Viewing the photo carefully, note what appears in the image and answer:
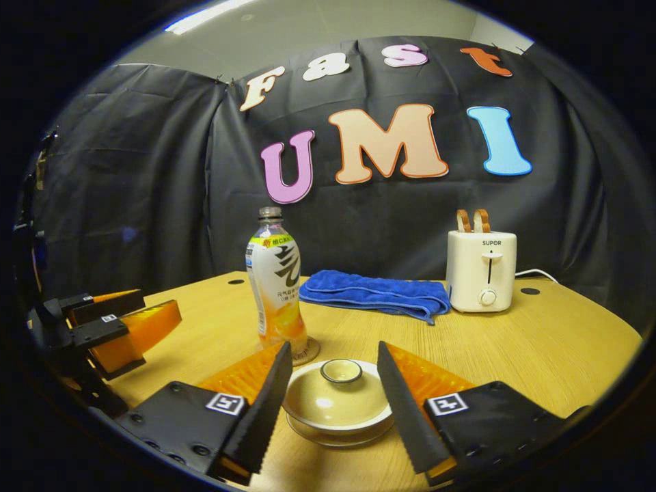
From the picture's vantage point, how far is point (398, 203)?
68.8 cm

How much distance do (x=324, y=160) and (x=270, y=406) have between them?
33.37 inches

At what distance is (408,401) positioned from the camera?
6.4cm

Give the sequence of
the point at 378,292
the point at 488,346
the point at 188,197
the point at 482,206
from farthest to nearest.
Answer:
the point at 188,197
the point at 482,206
the point at 378,292
the point at 488,346

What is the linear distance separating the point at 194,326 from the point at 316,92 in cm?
110.3

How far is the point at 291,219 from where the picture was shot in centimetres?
87.2

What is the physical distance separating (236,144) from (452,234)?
1.124 meters

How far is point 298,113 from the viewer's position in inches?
32.47

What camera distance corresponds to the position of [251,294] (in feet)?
1.853

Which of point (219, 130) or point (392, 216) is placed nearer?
point (392, 216)

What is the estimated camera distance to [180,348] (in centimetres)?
25.4

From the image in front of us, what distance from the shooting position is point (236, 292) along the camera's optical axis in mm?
587

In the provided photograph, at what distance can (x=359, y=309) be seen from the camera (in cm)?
42.3

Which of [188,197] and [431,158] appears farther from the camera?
[188,197]

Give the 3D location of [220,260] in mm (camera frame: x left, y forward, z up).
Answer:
(564, 1045, -79)

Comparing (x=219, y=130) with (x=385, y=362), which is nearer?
(x=385, y=362)

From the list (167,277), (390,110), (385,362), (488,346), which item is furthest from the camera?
(167,277)

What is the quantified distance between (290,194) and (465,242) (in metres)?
0.702

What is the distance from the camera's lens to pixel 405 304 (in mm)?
371

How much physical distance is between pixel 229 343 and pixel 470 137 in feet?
2.991

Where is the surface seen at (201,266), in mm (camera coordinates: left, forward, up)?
(681, 1035, -121)

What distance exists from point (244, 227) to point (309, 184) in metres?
0.384

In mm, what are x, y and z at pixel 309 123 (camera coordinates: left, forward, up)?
(86, 801, 596)
